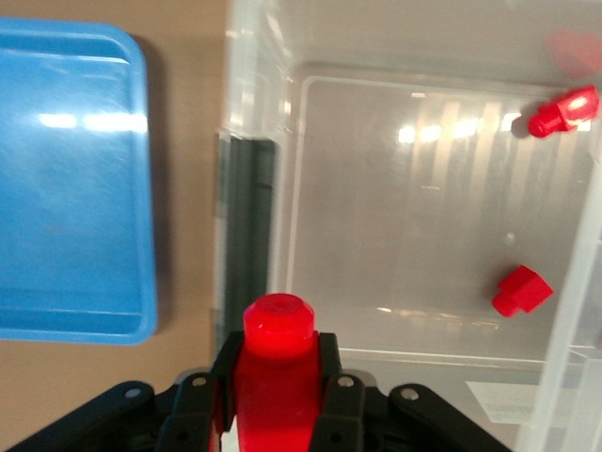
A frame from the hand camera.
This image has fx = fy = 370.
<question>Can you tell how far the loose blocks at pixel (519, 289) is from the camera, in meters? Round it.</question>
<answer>About 0.40 metres</answer>
